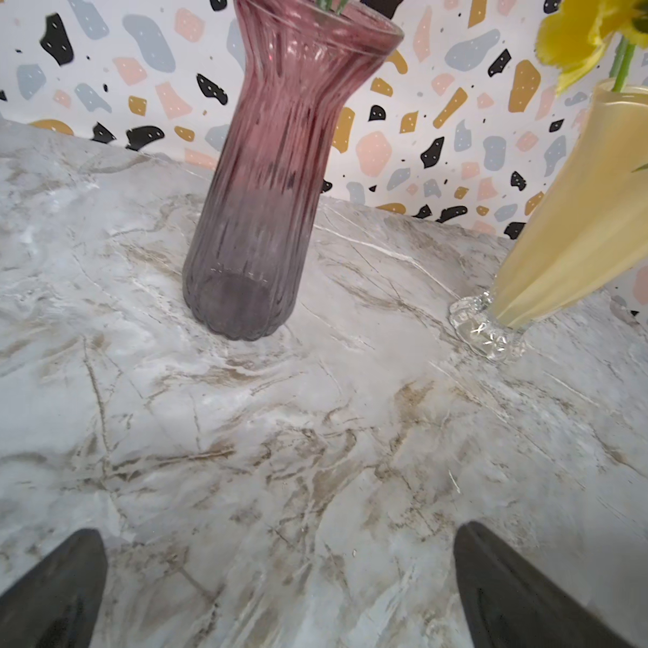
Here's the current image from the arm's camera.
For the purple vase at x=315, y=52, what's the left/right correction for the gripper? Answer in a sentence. For the fingers to line up with the purple vase at x=315, y=52, the hand should shift 1.8 centimetres to the right.
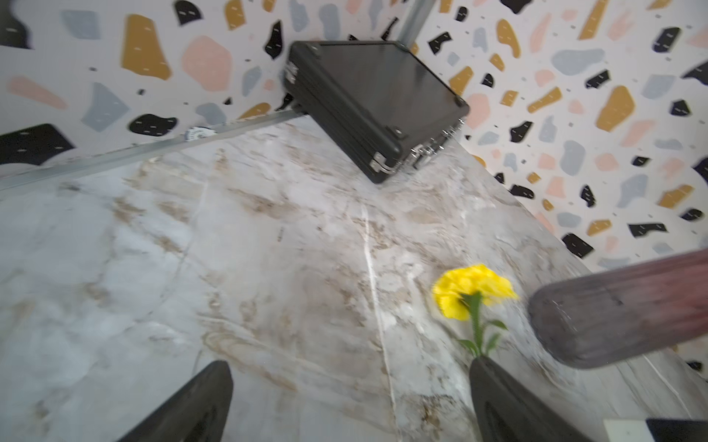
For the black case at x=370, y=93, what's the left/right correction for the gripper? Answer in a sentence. For the fingers to line up with the black case at x=370, y=93, the hand should shift 2.7 centimetres to the right.
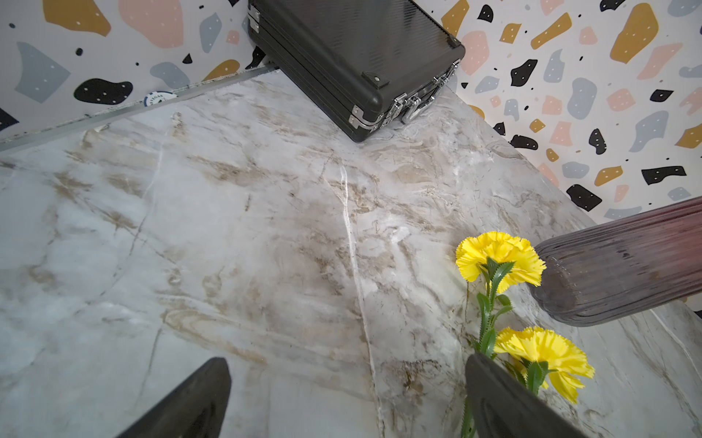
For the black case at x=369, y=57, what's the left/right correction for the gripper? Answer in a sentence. For the fingers to line up with the black case at x=369, y=57, the hand should shift 2.6 centimetres to the right.
